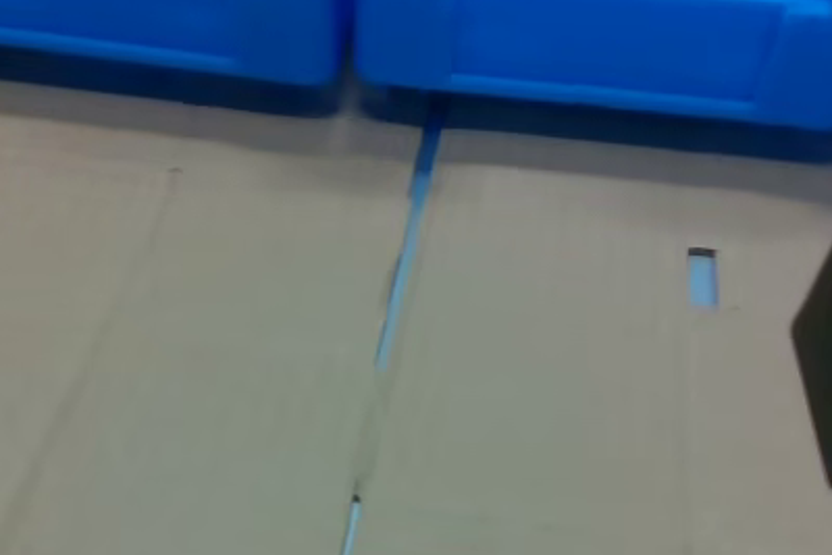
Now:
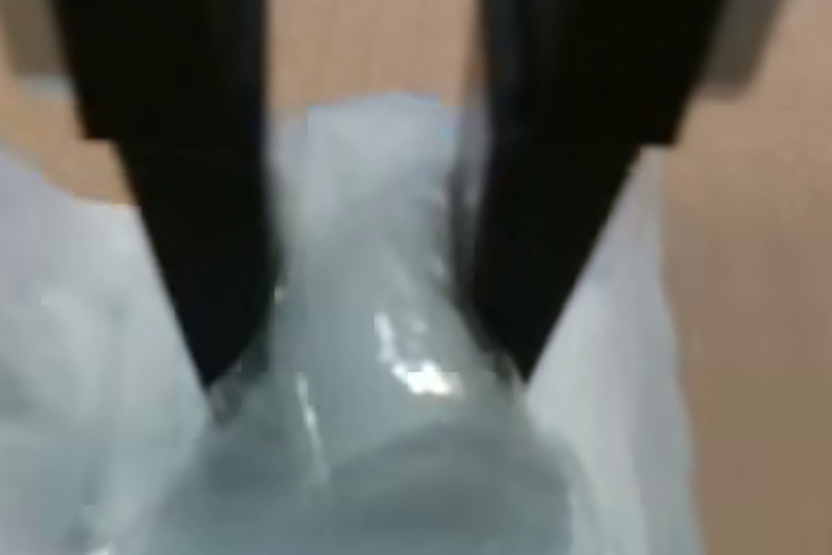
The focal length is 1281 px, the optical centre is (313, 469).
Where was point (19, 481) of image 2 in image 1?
out of view
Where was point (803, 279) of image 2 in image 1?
out of view
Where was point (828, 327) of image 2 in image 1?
out of view
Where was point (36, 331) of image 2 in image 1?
out of view
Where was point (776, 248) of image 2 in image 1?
out of view
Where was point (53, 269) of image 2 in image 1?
out of view
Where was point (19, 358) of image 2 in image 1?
out of view
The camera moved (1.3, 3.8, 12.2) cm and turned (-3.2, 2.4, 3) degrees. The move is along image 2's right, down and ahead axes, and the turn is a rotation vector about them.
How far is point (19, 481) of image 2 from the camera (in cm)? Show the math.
Match in image 1: out of view, so can't triangulate
Estimated depth ~ 11.5 cm
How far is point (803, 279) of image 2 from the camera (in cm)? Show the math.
Match in image 1: out of view, so can't triangulate
Estimated depth ~ 14.8 cm
